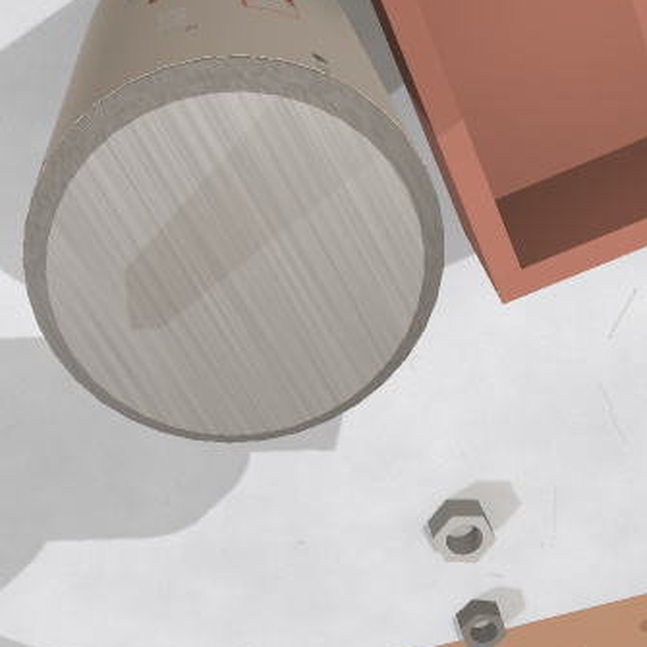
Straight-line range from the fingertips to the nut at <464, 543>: 196 millimeters.
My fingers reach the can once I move 17 millimeters left, 34 millimeters up and 23 millimeters forward.
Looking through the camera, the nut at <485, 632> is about 366 millimeters away.
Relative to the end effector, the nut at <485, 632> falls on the right.
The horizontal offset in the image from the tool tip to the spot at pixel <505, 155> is 50 millimeters right.
